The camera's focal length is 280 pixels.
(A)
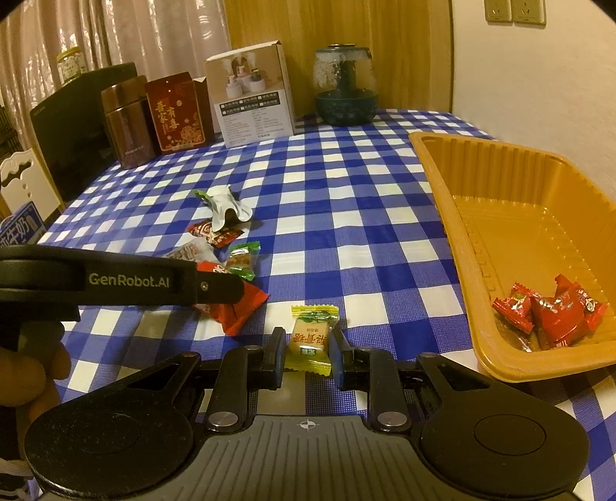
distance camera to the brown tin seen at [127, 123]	45 cm
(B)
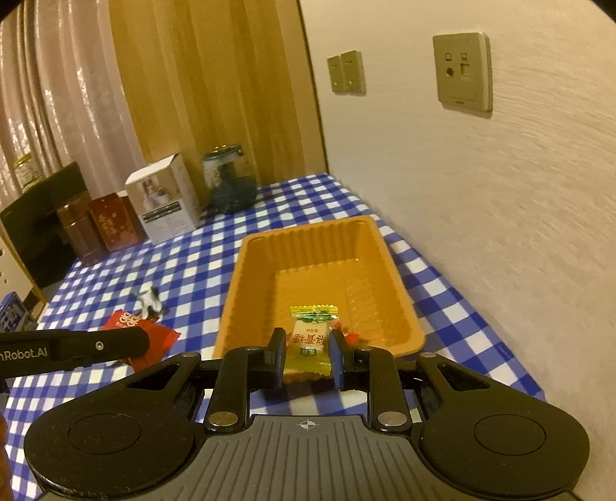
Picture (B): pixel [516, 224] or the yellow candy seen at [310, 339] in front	the yellow candy seen at [310, 339]
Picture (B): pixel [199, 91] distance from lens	61 cm
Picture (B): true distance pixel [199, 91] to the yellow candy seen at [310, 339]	74 cm
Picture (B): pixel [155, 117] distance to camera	61 cm
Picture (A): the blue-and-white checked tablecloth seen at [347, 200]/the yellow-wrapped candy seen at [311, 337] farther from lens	the blue-and-white checked tablecloth
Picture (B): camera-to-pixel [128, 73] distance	52 cm
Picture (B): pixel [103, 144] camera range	123 cm
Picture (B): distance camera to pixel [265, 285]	44 cm
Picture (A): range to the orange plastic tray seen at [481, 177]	26 cm
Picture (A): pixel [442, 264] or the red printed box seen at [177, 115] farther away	the red printed box seen at [177, 115]
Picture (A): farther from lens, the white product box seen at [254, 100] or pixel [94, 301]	the white product box seen at [254, 100]
